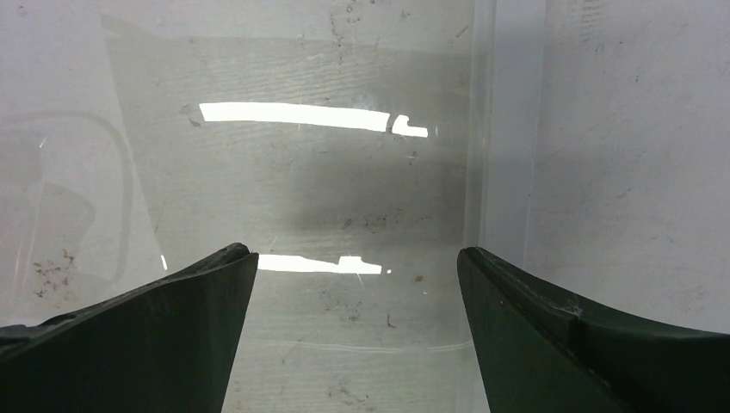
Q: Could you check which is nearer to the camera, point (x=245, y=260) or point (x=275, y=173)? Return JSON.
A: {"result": "point (x=245, y=260)"}
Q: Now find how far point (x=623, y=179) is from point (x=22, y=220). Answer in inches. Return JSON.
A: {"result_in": 11.9}
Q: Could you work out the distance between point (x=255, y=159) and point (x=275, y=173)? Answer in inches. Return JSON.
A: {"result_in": 0.5}
